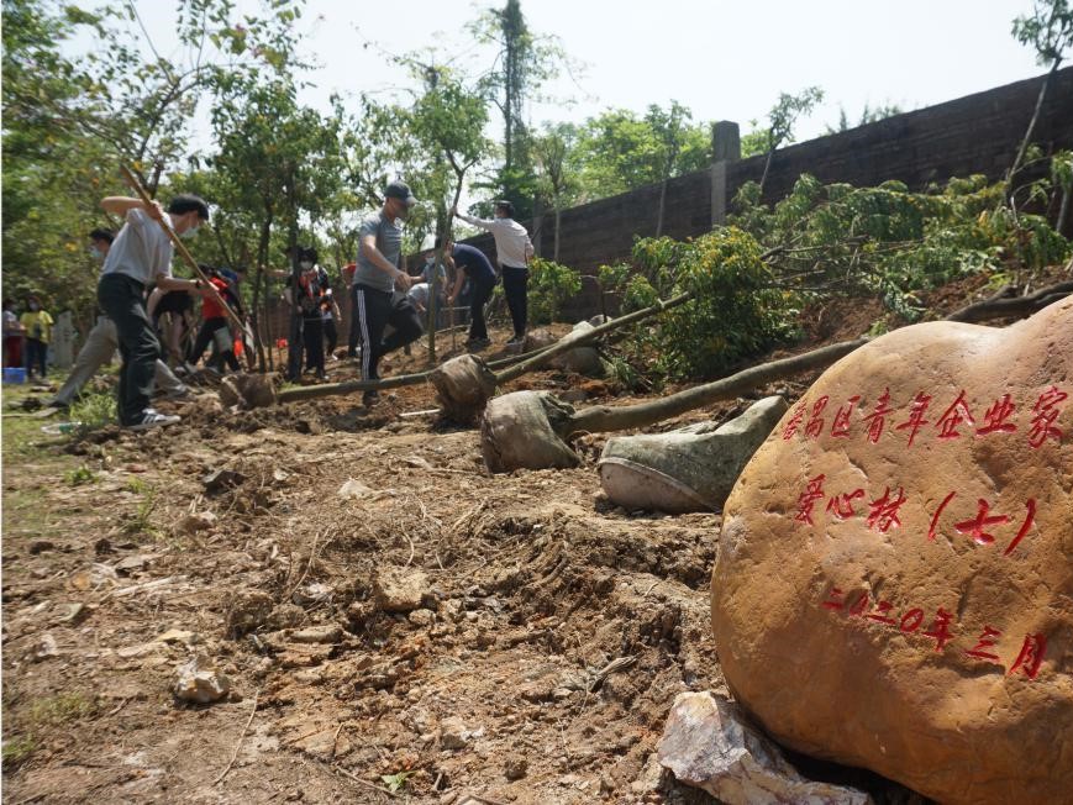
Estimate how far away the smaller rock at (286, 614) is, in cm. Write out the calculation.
Edge pixels: (267, 617), (306, 614)
True size ≈ 13.1 cm
Size in the image = √((306 - 267)² + (617 - 614)²) = 39 px
Focal length ≈ 830 px
Distance from the camera = focal length × true size / size in the image = 830 × 13.1 / 39 = 278.8 cm
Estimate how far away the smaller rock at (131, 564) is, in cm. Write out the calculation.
Edge pixels: (114, 567), (152, 558)
True size ≈ 15.3 cm
Size in the image = √((152 - 114)² + (567 - 558)²) = 39 px
Distance from the camera = focal length × true size / size in the image = 830 × 15.3 / 39 = 325.6 cm
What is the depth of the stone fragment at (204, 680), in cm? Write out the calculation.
Edge pixels: (172, 686), (230, 686)
True size ≈ 15.9 cm
Size in the image = 230 - 172 = 58 px
Distance from the camera = focal length × true size / size in the image = 830 × 15.9 / 58 = 227.5 cm
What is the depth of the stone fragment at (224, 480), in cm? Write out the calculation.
Edge pixels: (204, 492), (243, 474)
True size ≈ 21.8 cm
Size in the image = √((243 - 204)² + (492 - 474)²) = 43 px
Distance from the camera = focal length × true size / size in the image = 830 × 21.8 / 43 = 420.8 cm
